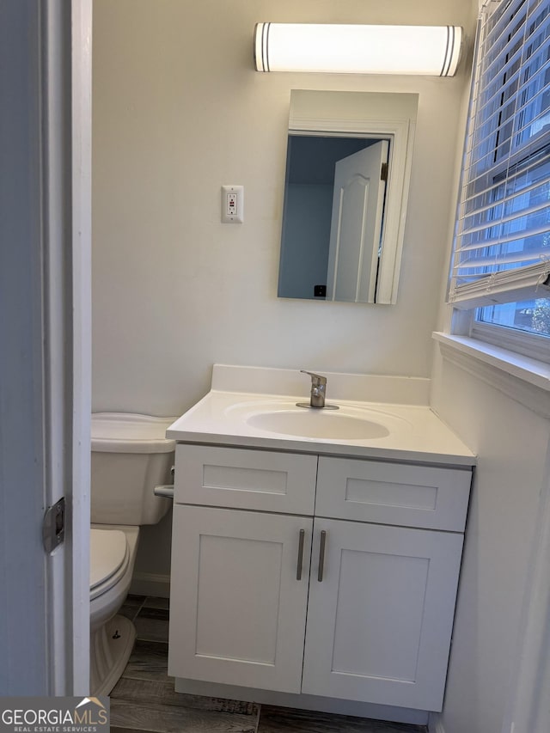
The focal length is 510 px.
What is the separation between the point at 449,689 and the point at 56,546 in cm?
113

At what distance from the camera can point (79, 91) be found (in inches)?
20.8

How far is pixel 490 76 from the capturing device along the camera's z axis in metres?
1.35

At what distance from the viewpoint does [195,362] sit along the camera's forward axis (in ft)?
5.83

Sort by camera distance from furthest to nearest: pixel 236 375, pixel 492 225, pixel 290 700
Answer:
pixel 236 375, pixel 290 700, pixel 492 225

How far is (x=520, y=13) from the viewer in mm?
1127

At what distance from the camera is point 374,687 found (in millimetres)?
1302

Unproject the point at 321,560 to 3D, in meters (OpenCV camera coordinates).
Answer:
(0.12, 0.48, 1.27)

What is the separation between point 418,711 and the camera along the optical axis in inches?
54.7

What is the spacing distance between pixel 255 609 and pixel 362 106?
1503mm

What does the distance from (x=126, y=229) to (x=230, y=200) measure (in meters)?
0.37

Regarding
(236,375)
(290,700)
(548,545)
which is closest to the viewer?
(548,545)

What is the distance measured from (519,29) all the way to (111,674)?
6.38 ft

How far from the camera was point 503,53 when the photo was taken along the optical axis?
1.24 m

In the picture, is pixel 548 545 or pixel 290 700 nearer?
pixel 548 545

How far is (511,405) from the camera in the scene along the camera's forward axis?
3.31 feet

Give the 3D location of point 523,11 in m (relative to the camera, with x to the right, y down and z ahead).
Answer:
(0.54, -0.77, 1.11)

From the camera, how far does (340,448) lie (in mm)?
1232

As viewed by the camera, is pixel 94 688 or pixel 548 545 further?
pixel 94 688

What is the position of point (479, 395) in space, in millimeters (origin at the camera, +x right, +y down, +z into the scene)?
(486, 69, 1212)

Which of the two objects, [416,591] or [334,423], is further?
[334,423]

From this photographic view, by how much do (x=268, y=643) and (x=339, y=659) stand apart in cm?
18

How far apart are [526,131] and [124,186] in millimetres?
1215
